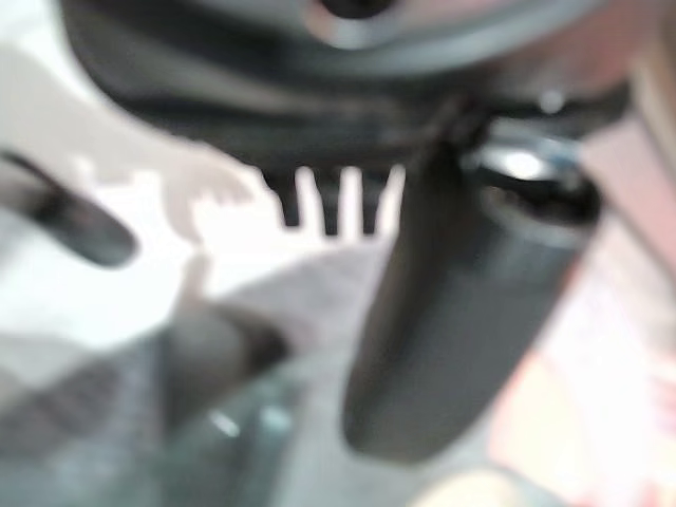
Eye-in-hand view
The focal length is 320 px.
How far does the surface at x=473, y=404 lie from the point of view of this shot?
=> 6.8 cm
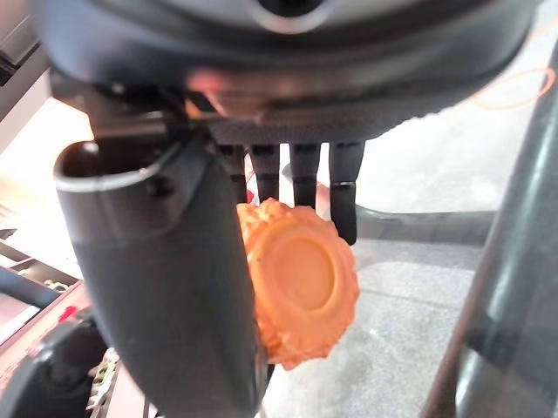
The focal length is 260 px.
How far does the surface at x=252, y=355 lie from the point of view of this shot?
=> 7.1 cm
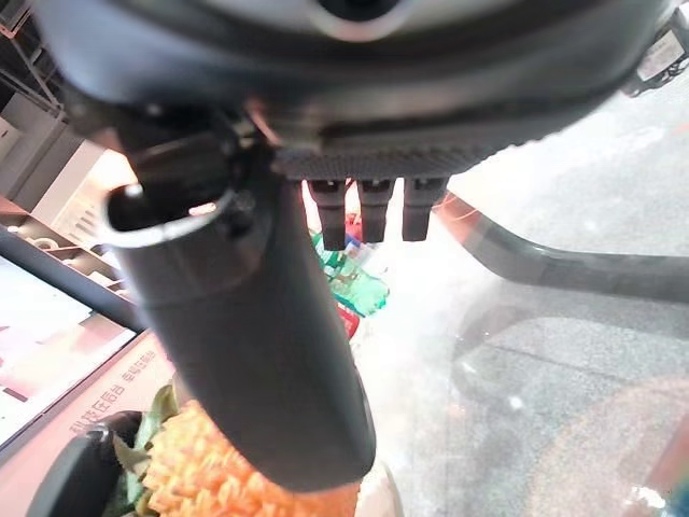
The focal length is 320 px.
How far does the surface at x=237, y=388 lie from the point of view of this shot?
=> 6.6 cm
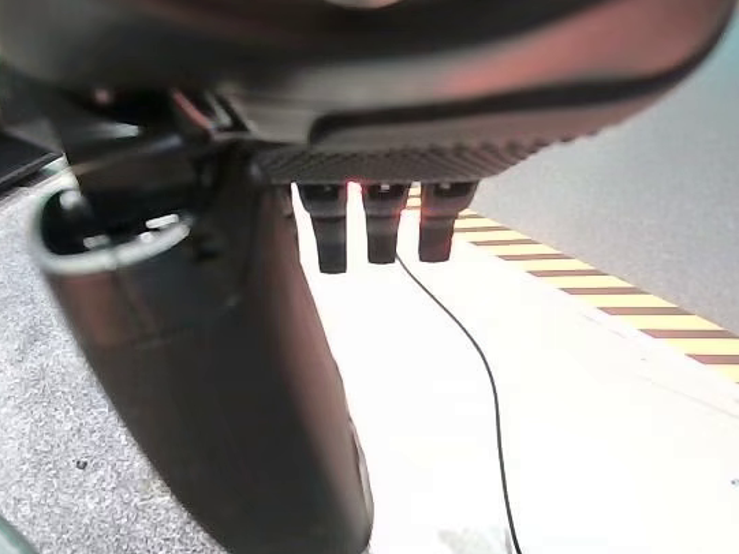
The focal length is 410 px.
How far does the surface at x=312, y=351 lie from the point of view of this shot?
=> 7.2 cm
